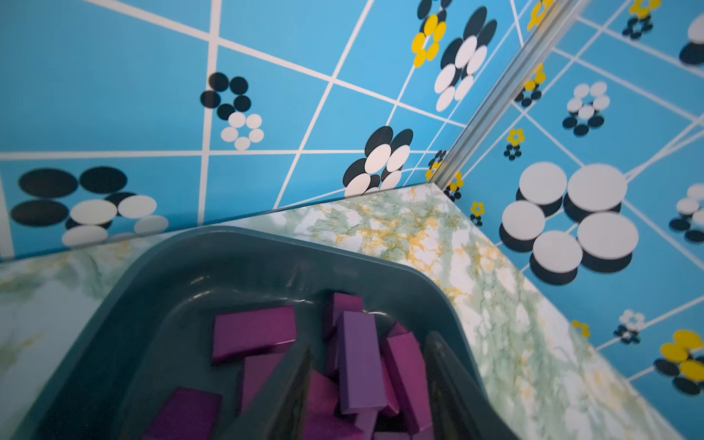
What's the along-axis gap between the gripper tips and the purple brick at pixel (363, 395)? It's 3.2 centimeters.
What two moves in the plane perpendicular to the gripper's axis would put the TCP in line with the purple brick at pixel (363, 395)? It's 0.1 centimeters left and 9.4 centimeters down.
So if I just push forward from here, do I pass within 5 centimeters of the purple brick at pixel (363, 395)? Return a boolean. False
